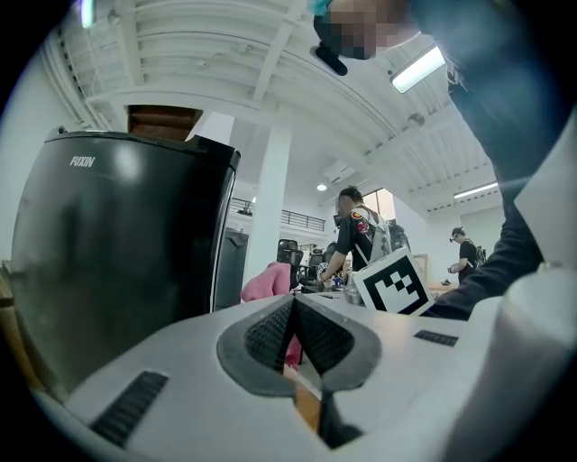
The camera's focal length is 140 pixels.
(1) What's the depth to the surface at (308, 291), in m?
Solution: 1.121 metres
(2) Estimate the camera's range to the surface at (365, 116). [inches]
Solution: 54.9 inches
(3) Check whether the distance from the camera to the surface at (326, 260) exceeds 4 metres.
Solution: No
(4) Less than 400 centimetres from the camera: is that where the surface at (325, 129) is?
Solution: Yes
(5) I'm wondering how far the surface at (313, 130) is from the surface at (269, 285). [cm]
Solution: 200.2 centimetres
